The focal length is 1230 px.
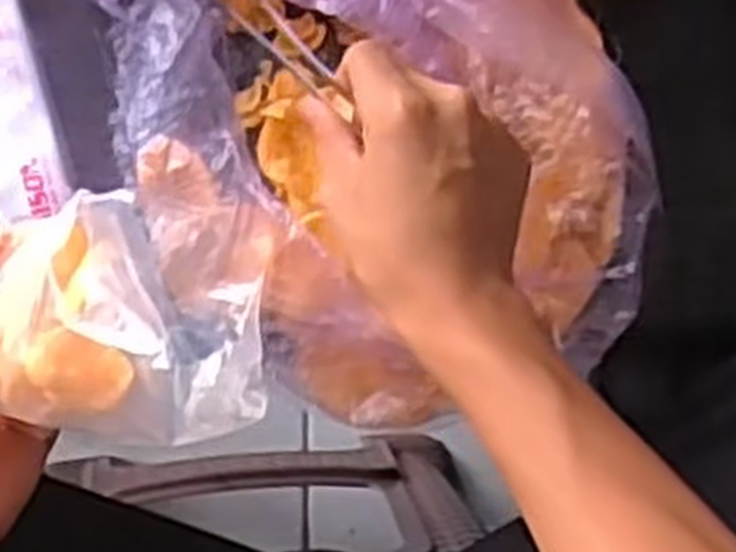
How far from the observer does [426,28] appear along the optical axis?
0.54m

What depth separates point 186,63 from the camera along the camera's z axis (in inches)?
21.58

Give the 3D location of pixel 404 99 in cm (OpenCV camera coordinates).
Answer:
(1.4, -6.6, 45.9)

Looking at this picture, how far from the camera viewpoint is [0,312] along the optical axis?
1.447ft

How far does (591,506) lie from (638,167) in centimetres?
21.6

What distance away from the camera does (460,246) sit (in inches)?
17.98

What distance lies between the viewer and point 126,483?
0.90m

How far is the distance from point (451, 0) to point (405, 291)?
0.485 ft

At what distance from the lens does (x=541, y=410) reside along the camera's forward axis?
421mm

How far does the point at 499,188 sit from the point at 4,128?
0.23 meters

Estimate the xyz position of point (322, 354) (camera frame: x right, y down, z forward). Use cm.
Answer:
(-2.1, 3.4, 54.7)

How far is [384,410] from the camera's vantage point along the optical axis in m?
0.55

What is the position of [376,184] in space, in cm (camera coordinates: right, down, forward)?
(0.3, -3.5, 46.7)

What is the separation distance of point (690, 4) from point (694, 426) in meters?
0.22

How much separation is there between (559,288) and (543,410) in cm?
14.7

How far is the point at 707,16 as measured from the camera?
2.024 ft

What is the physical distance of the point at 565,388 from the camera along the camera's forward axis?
0.42 meters
